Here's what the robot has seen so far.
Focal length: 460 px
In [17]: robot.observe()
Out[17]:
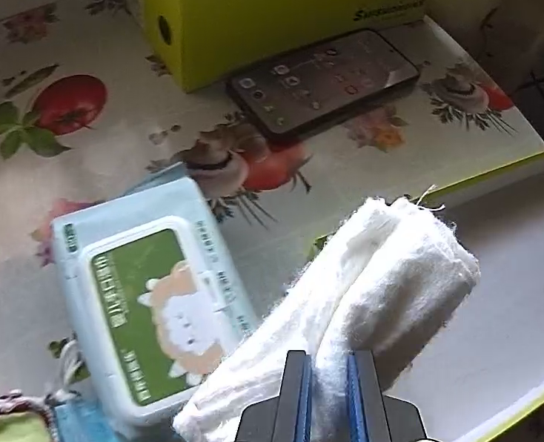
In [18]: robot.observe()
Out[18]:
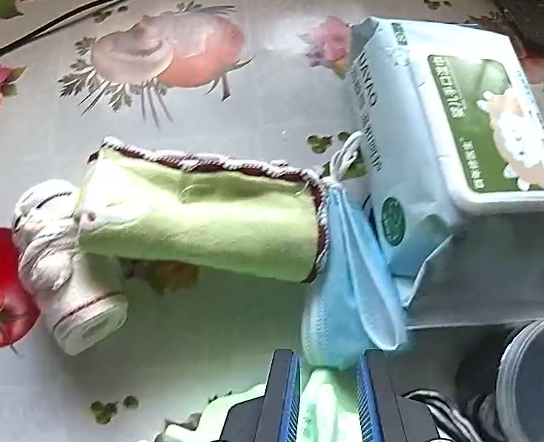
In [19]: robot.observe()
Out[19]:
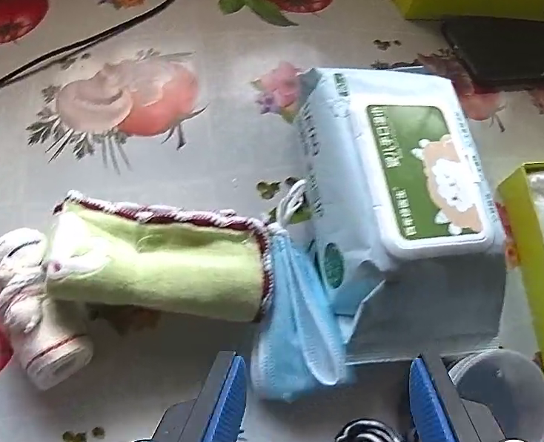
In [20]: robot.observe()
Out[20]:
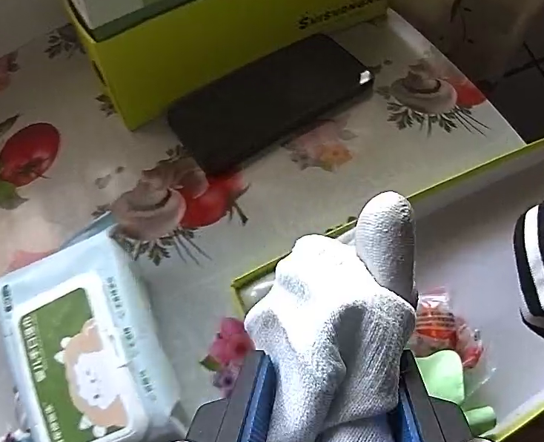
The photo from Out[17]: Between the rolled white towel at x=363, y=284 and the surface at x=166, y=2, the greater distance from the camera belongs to the surface at x=166, y=2.
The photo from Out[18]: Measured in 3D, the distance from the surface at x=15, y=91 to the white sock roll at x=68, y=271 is 15 centimetres.
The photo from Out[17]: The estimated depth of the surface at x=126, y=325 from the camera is 20 centimetres.
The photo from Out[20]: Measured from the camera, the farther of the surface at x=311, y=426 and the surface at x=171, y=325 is the surface at x=171, y=325.
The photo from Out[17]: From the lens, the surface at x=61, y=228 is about 23 centimetres away.
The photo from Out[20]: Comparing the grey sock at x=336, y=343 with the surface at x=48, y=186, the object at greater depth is the surface at x=48, y=186.
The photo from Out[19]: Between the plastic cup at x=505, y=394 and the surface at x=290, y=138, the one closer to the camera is the plastic cup at x=505, y=394.
